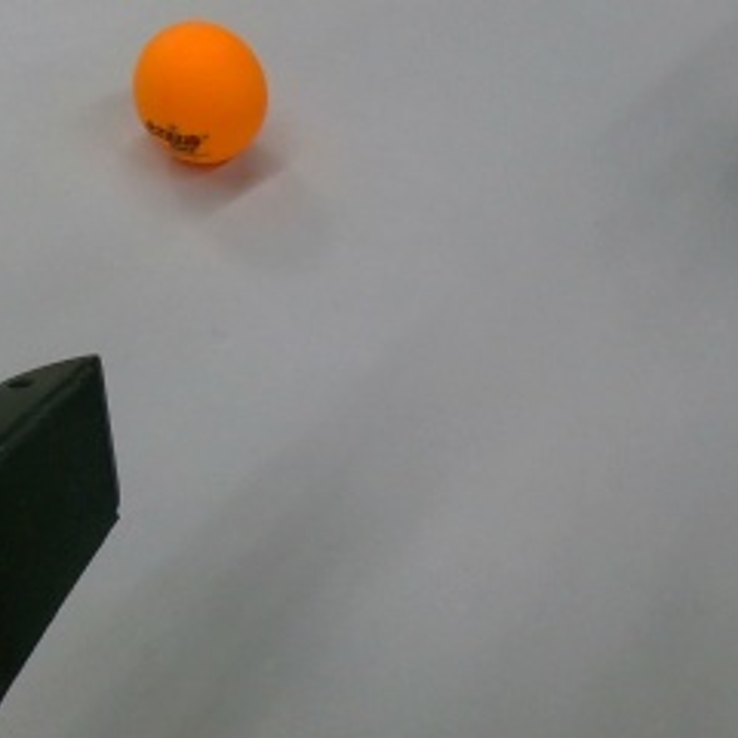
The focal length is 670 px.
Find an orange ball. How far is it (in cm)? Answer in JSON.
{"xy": [198, 75], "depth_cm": 18.8}
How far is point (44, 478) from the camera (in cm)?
7.5
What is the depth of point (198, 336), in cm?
18.5
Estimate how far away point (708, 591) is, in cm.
17.4
